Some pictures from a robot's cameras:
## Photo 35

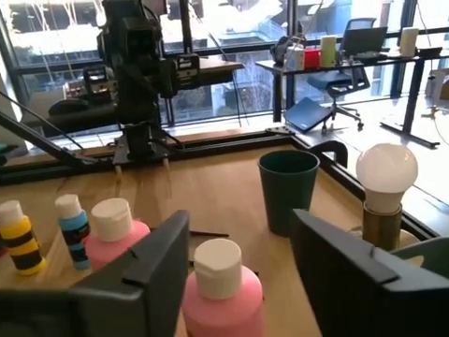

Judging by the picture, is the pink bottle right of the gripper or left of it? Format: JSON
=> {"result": "left"}
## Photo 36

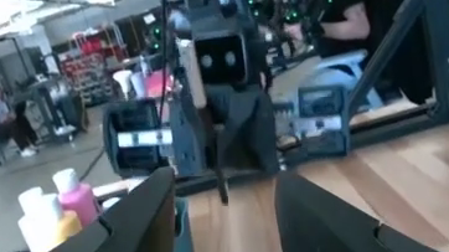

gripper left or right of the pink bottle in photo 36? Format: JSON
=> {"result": "right"}
